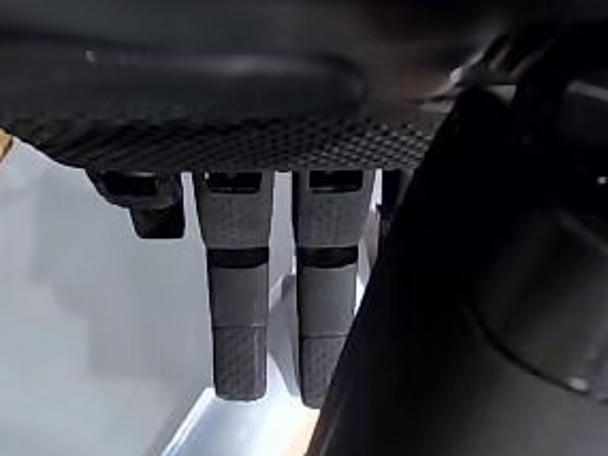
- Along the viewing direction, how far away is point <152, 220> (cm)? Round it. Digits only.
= 15
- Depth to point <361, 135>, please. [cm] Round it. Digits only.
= 8
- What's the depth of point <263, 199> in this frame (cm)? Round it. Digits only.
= 15
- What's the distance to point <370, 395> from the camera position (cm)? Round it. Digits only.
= 6
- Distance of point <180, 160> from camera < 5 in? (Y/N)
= Y
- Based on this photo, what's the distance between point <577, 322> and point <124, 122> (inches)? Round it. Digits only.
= 2
